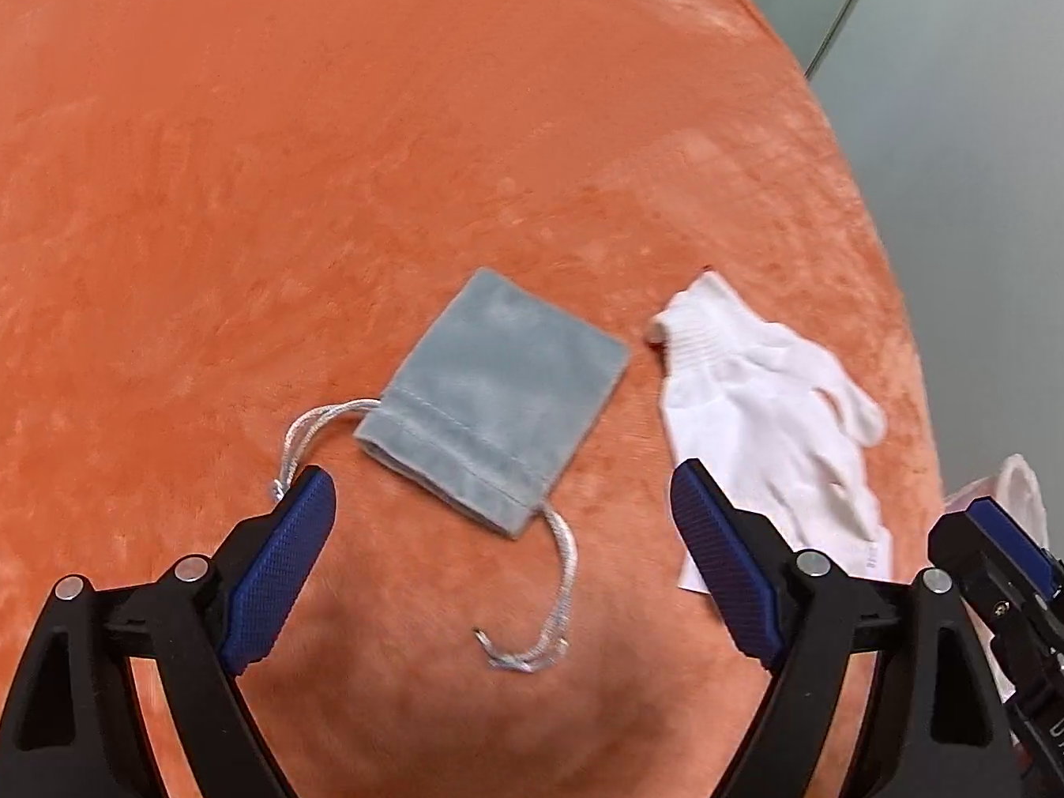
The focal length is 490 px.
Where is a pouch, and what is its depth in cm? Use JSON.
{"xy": [498, 418], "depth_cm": 17.1}
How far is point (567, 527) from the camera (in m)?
0.170
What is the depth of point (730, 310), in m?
0.222
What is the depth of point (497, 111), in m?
0.273
